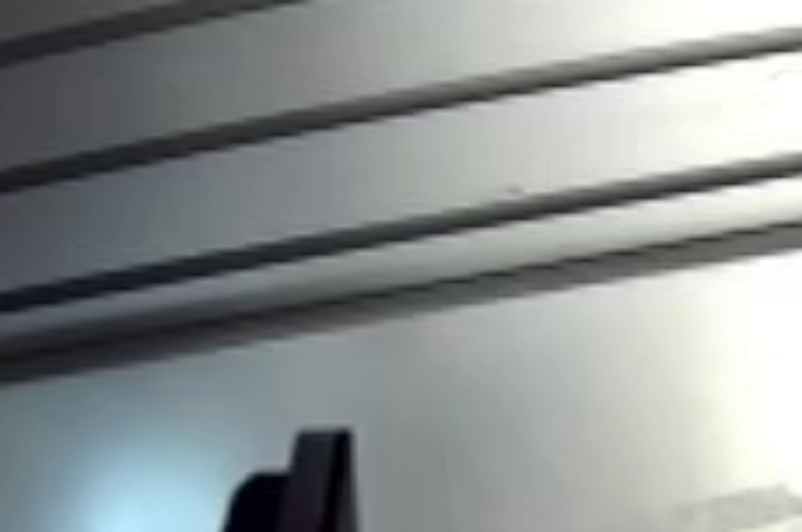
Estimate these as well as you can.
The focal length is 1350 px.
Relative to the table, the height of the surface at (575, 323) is 0.0 cm.
